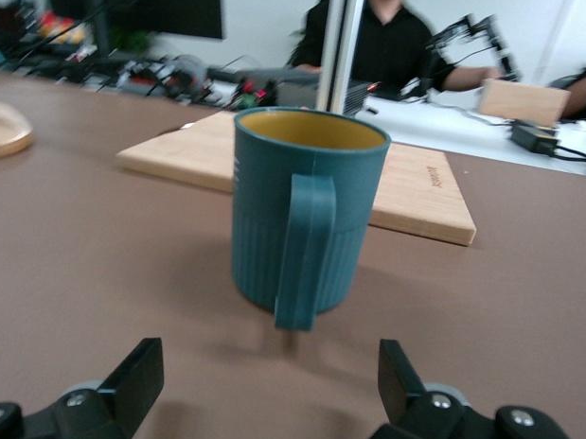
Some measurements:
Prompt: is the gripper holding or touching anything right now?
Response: no, the gripper is open and isn't touching anything.

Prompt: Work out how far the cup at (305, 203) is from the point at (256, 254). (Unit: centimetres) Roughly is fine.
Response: 6 centimetres

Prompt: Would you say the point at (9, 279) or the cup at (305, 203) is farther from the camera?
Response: The point at (9, 279)

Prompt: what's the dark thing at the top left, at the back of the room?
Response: a computer monitor

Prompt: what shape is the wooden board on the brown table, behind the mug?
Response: flat and rectangular

